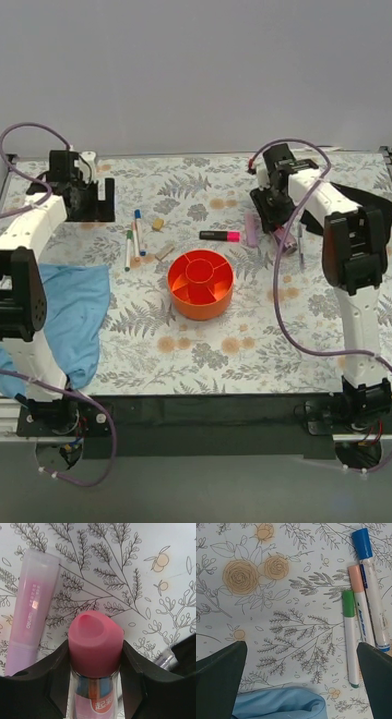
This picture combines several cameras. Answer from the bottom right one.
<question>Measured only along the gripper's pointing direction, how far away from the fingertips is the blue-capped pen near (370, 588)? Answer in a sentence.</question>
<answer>That'd be 9.4 cm.</answer>
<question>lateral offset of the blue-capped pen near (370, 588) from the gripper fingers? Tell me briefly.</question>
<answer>Looks like 7.6 cm to the right.</answer>
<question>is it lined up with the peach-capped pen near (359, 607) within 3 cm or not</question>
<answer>No.</answer>
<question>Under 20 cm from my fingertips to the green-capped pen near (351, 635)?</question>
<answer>Yes.</answer>
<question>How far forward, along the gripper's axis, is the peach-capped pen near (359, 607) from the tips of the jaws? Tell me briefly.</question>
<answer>8.3 cm or so.</answer>
